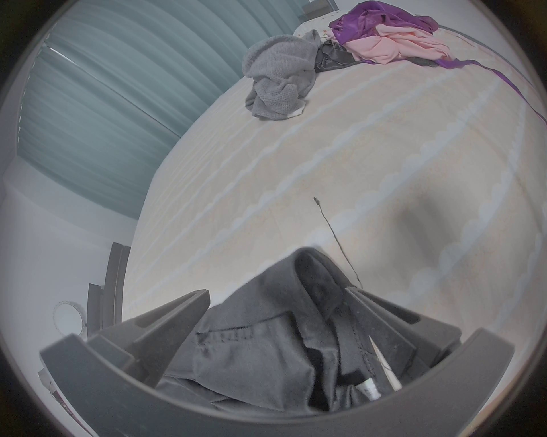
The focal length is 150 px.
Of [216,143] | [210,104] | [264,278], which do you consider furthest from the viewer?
[210,104]

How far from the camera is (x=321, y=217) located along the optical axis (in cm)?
13.2

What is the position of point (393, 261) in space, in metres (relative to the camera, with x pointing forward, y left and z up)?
(0.088, -0.088, -0.031)

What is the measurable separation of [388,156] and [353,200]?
0.06 m

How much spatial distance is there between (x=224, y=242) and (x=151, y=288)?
32.1 centimetres

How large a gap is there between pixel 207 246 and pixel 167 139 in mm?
1579

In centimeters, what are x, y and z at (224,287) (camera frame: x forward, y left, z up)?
(16.5, 6.0, -8.3)

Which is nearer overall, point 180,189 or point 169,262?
point 169,262

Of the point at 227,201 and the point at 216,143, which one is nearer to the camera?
the point at 227,201

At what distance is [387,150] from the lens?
0.376 feet

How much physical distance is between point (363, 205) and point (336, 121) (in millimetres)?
124

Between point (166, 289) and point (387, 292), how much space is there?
14.07 inches

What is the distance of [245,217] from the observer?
0.19 m

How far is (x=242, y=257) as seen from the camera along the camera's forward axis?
0.544 feet

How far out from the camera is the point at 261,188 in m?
0.19

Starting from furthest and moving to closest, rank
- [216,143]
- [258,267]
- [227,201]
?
[216,143] → [227,201] → [258,267]

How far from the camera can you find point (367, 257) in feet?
0.33

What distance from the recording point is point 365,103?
147mm

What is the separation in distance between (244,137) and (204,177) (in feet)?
0.41

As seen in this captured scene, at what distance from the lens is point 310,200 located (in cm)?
14.4

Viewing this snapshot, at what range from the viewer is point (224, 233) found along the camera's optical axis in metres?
0.20

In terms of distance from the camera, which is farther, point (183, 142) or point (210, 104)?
point (210, 104)

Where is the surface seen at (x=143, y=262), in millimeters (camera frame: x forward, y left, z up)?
(404, 460, -155)
